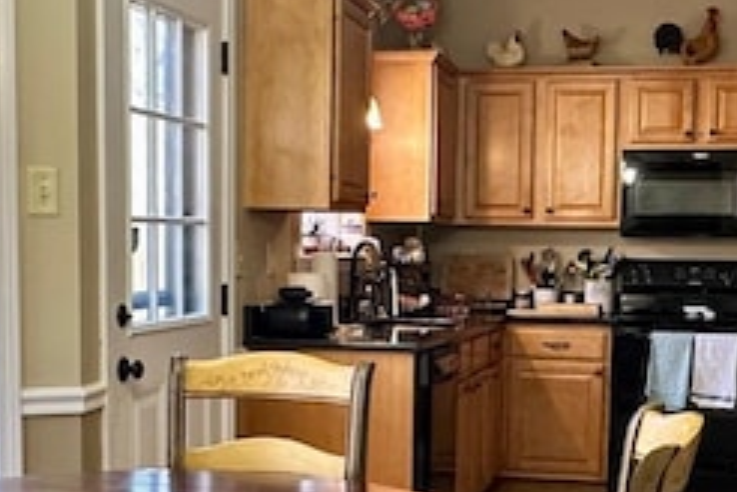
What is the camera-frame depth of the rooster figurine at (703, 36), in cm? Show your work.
Opposite edges: (708, 7), (700, 65)
Real span across the line of sight ≈ 29.7 cm
Span in pixels = √((708 - 700)² + (65 - 7)²) = 59 px
Focal length ≈ 1190 px
Distance from the camera = focal length × real span / span in pixels = 1190 × 29.7 / 59 = 599.0 cm
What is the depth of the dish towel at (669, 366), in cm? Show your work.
Opposite edges: (672, 331), (668, 411)
Real span across the line of sight ≈ 38.5 cm
Span in pixels = √((672 - 668)² + (411 - 331)²) = 80 px
Distance from the camera = focal length × real span / span in pixels = 1190 × 38.5 / 80 = 572.7 cm
